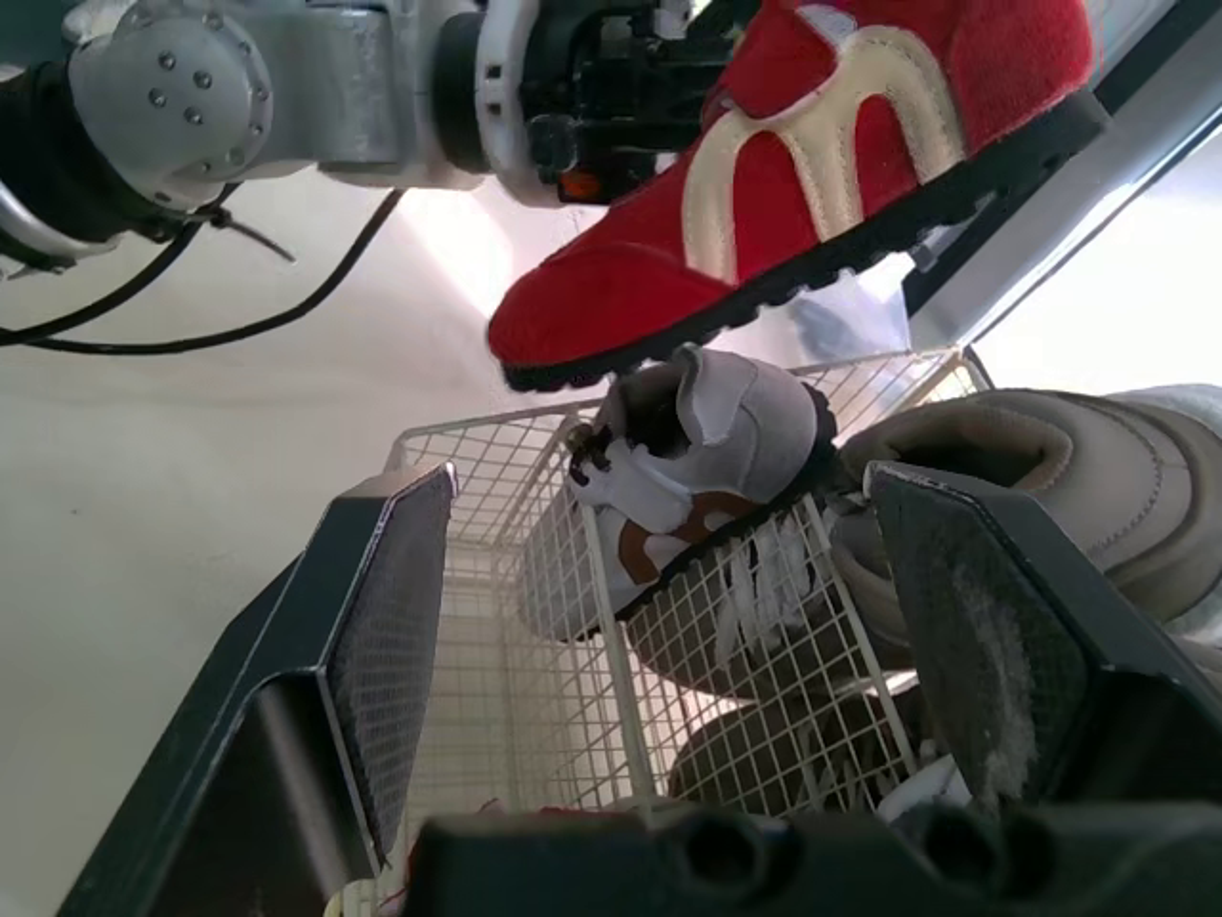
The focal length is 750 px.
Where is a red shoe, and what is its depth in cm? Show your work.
Location: (863, 119)
Edges: (733, 59), (834, 278)
Apparent size = √((834 - 733)² + (278 - 59)²) = 241 px
True size ≈ 5.1 cm
Depth = focal length · true size / apparent size = 750 · 5.1 / 241 = 15.9 cm
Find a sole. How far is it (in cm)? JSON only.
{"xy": [1012, 167], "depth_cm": 14.1}
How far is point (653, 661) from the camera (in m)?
0.361
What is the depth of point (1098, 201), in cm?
99.6
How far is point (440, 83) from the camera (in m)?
0.225
